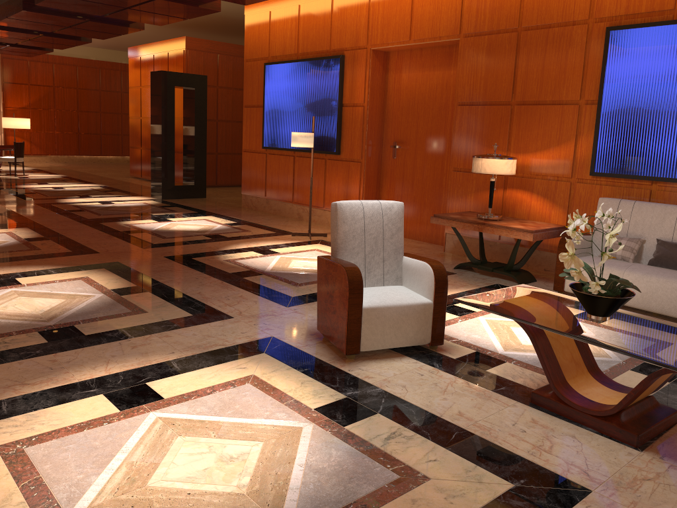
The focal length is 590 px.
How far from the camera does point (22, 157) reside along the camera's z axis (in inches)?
602

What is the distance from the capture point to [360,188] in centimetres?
859

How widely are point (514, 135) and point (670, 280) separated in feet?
8.00

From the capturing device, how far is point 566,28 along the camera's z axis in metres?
6.09

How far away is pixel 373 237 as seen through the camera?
4.13 meters

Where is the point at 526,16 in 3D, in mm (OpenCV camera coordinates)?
(2059, -2338, 6412)

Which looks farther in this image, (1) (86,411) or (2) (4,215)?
(2) (4,215)

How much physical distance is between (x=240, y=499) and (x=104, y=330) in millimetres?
2221

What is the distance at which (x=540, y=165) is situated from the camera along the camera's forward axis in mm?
6420

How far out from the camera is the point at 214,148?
567 inches

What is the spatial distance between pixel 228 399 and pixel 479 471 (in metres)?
1.34

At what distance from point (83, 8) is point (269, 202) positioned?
173 inches

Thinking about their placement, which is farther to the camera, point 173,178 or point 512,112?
point 173,178

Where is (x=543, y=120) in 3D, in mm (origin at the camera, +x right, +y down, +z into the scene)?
(2221, -1192, 6359)

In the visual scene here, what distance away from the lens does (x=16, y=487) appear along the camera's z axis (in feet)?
7.51

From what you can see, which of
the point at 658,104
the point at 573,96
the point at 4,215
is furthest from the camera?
the point at 4,215

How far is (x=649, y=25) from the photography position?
5.44 m

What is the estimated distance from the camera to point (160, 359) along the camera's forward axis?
3.62m

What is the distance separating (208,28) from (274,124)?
7.79m

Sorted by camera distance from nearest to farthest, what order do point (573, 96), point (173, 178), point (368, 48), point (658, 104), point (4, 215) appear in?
point (658, 104) → point (573, 96) → point (368, 48) → point (4, 215) → point (173, 178)

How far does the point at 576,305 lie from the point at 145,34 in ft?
56.5

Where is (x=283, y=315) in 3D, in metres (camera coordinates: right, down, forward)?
(-0.43, 0.67, 4.60)

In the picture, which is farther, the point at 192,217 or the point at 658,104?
the point at 192,217
